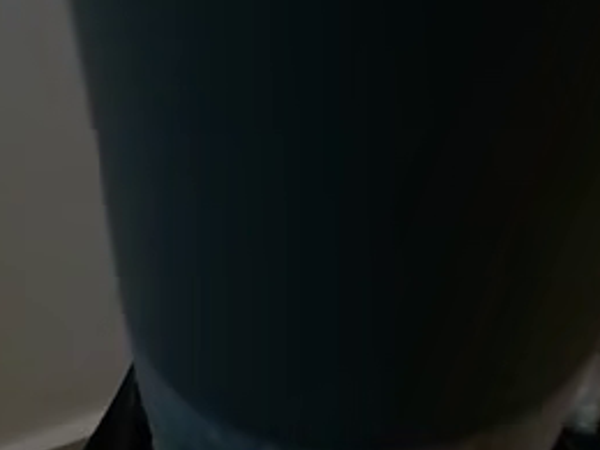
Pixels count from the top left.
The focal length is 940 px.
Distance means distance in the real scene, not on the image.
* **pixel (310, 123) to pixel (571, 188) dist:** 14 millimeters
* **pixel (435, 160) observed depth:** 46 millimeters
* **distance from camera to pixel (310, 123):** 45 millimeters
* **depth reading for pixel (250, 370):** 56 millimeters
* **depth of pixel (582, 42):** 44 millimeters
